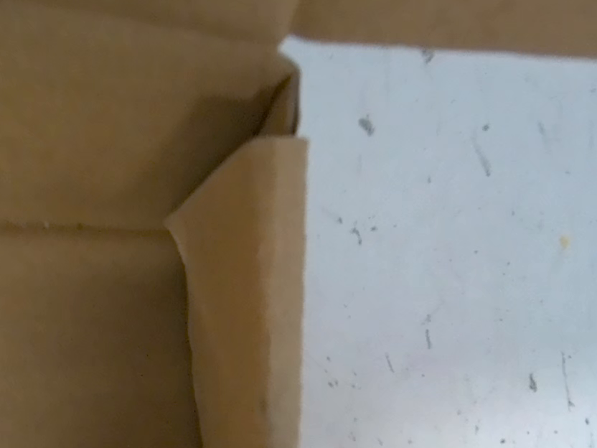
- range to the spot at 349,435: 123 mm.
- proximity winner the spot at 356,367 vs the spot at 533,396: The spot at 356,367.
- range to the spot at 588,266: 178 mm.
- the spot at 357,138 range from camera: 143 mm.
